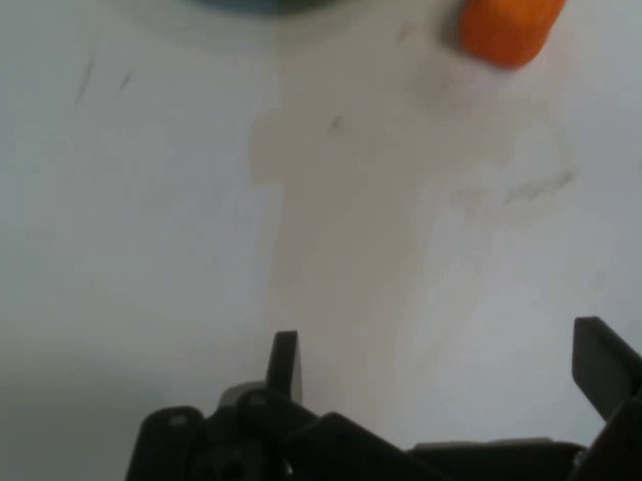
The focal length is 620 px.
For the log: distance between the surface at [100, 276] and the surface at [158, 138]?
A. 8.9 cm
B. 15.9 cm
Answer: A. 8.9 cm
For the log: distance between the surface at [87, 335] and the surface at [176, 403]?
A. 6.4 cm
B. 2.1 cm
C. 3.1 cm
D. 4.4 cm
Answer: A. 6.4 cm
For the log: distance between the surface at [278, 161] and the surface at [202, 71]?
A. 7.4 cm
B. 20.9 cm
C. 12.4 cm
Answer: A. 7.4 cm
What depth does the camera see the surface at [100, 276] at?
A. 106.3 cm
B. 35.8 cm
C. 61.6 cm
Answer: B. 35.8 cm
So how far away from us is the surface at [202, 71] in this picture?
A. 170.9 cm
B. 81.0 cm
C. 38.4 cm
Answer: C. 38.4 cm
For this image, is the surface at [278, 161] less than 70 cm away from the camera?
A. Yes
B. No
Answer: A. Yes
